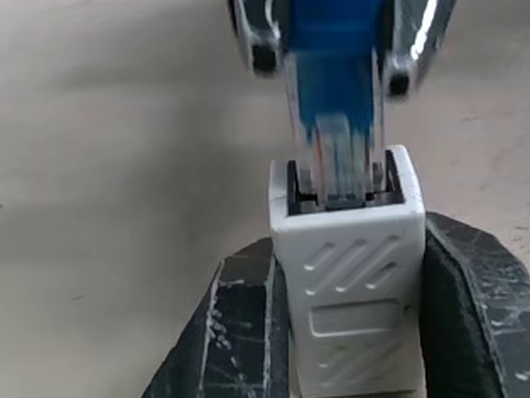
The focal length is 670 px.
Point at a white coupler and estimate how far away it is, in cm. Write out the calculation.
Position in the image: (348, 280)
Edges: (286, 278), (421, 267)
Size in pixels = √((421 - 286)² + (278 - 267)²) = 135 px
Real size ≈ 1.8 cm
Distance = focal length · real size / size in pixels = 670 · 1.8 / 135 = 8.9 cm
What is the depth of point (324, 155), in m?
0.08
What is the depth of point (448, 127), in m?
0.14
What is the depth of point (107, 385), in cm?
9.8
